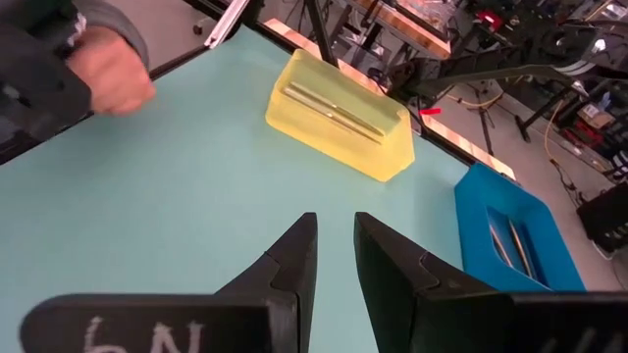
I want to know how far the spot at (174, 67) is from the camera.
roughly 19.4 in

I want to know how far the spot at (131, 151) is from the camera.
roughly 14.1 in

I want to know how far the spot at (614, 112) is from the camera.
roughly 163.0 in

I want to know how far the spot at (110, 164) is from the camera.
roughly 13.2 in

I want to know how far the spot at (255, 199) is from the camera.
roughly 15.5 in

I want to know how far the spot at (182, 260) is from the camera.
roughly 12.0 in

